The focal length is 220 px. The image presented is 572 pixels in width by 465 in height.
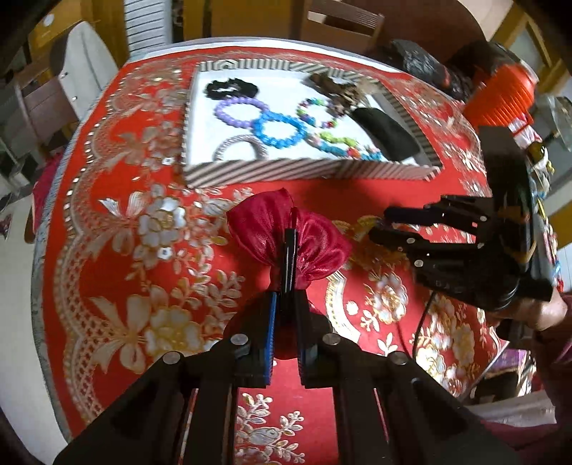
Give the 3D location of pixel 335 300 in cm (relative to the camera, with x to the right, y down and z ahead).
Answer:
(4.3, 5.3, 18.5)

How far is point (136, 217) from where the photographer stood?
0.569 feet

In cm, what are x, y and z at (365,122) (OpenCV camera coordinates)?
(11.6, -17.5, 27.7)

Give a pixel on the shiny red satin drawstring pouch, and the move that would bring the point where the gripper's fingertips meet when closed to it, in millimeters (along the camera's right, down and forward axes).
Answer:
[256,228], offset (-19, -42, 5)

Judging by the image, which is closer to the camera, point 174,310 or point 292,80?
point 174,310

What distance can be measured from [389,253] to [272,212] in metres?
0.144

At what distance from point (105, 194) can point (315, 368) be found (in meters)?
0.249

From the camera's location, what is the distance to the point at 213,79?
0.870ft

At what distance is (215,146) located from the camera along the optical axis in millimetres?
216

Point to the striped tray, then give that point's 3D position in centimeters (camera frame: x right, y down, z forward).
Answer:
[307,174], at (2.1, -6.6, 21.4)

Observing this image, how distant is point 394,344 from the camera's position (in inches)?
7.05

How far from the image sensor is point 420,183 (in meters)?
0.271

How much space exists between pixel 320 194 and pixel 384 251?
0.090 m

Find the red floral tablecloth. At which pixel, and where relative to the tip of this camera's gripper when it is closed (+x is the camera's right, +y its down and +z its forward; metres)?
(143,250), offset (-0.127, -0.025, 0.034)

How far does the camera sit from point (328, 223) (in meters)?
0.143

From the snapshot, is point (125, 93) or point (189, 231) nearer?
point (189, 231)

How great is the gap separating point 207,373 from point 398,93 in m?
0.602

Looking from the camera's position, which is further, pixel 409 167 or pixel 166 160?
pixel 409 167

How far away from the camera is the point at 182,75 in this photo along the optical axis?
26.9 centimetres

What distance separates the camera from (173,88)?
25.1cm
